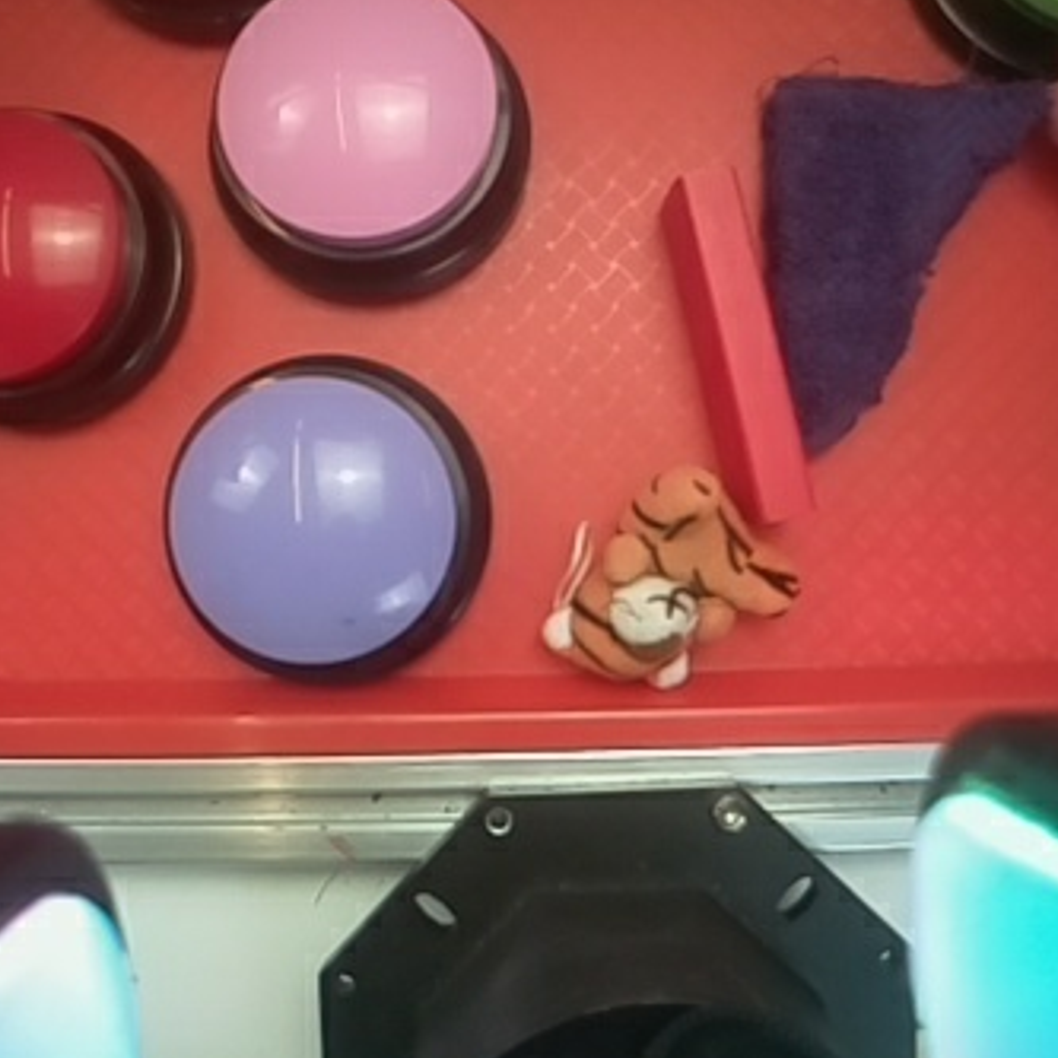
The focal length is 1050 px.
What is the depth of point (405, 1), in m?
0.258
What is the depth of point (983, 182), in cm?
28.6
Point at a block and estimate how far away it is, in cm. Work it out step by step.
Location: (735, 347)
Edges: (691, 171), (778, 522)
Apparent size = √((778 - 691)² + (522 - 171)²) = 362 px
True size ≈ 9.1 cm
Depth = focal length × true size / apparent size = 1050 × 9.1 / 362 = 26.4 cm
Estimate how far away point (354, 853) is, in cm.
28.3
